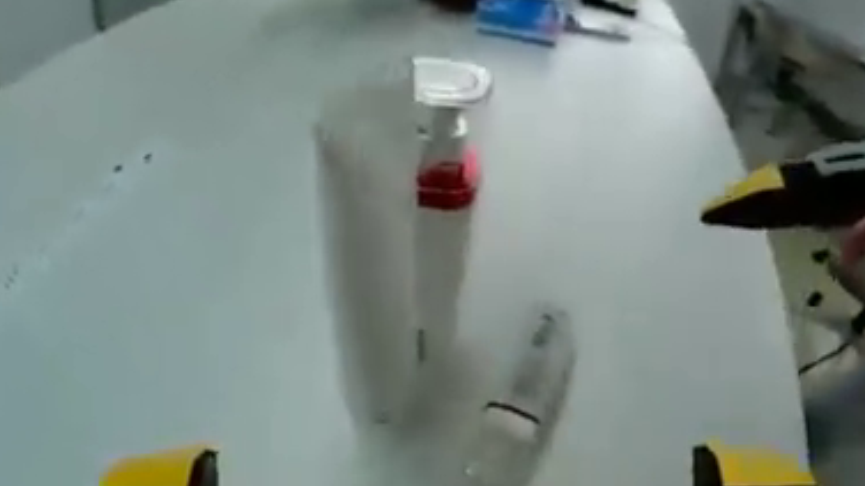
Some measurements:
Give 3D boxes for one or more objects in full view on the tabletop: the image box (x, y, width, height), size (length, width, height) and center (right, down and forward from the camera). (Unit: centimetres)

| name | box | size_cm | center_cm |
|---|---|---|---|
| white cylinder | [315, 64, 104, 360] | [3.6, 1.7, 18.3] | [-1.9, 3.5, 17.7] |
| clear plastic tube | [465, 306, 110, 180] | [9.3, 3.5, 3.1] | [5.1, 8.2, 24.5] |

